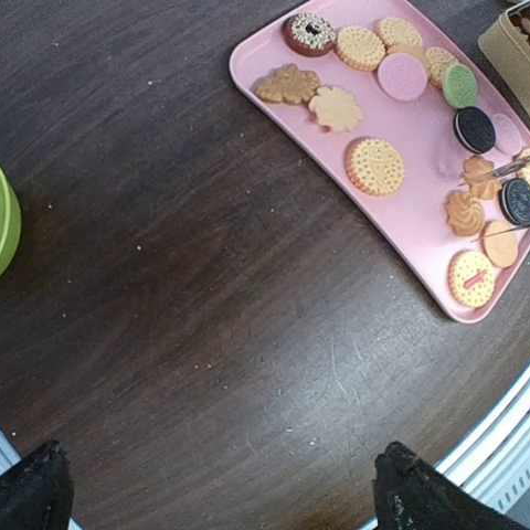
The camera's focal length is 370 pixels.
**up or down in the image to move the gripper away from the pink tray at (410, 218)?**
Down.

**gripper left or right of the pink tray at (410, 218)?**
Left.

